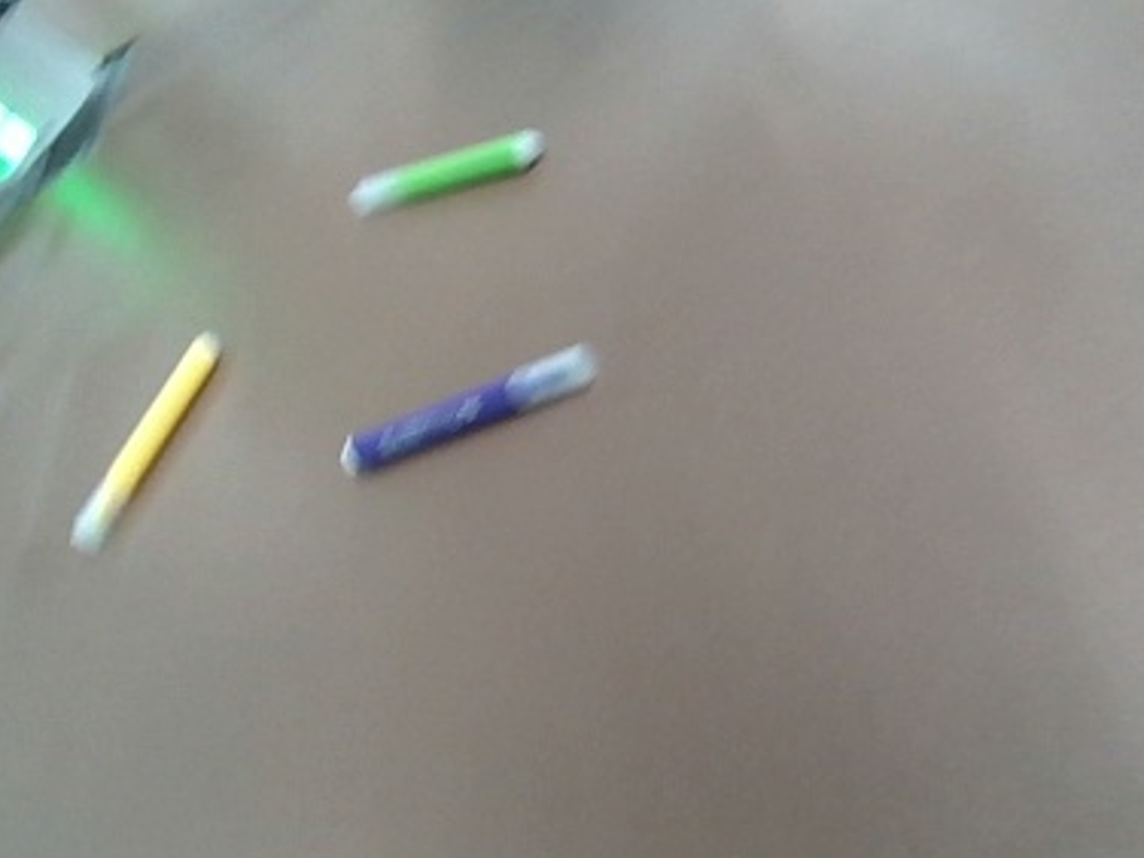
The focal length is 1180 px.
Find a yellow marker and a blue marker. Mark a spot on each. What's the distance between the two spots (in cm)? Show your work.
Yellow marker: pixel (153, 433), depth: about 65.5 cm
Blue marker: pixel (564, 372), depth: about 50.6 cm
Offset across the image: about 25.2 cm
Depth offset = 65.5 - 50.6 = 14.9 cm
Distance = sqrt(offset across the image^2 + depth offset^2) = sqrt(25.2^2 + 14.9^2) = 29.3 cm
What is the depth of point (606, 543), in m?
0.447
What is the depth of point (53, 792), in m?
0.532
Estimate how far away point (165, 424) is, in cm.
65.9
